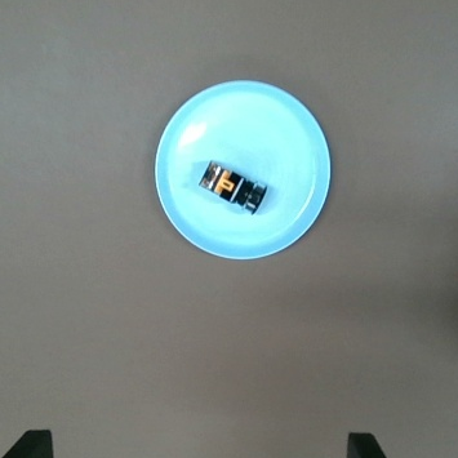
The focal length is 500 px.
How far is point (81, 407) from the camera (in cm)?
61.9
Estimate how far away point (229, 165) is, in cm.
54.4
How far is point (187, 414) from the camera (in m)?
0.617
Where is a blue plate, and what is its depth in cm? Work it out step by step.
Location: (243, 169)
Edge pixels: (230, 258), (255, 81)
Span in the image = sqrt((255 - 230)^2 + (258 - 81)^2) = 179 px
Real span ≈ 18.9 cm
Distance = focal length * real span / span in the image = 500 * 18.9 / 179 = 52.8 cm
